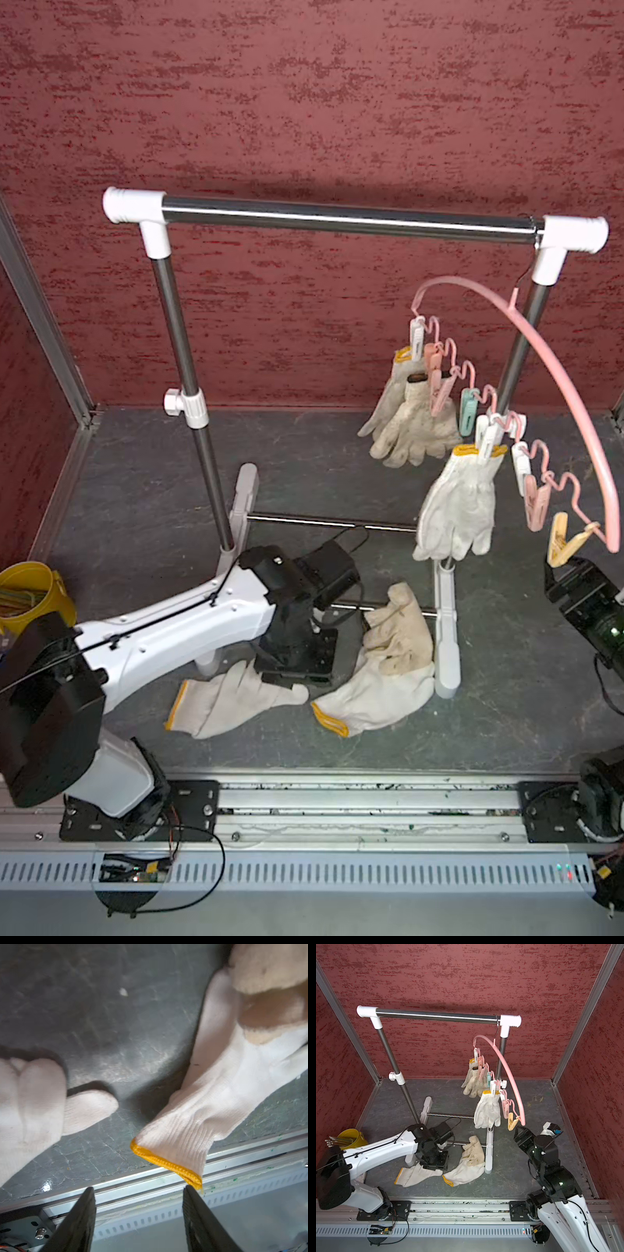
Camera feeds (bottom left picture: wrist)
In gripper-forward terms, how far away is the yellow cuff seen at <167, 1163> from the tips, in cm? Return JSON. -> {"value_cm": 4.5}
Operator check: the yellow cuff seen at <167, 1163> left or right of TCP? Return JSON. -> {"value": "right"}
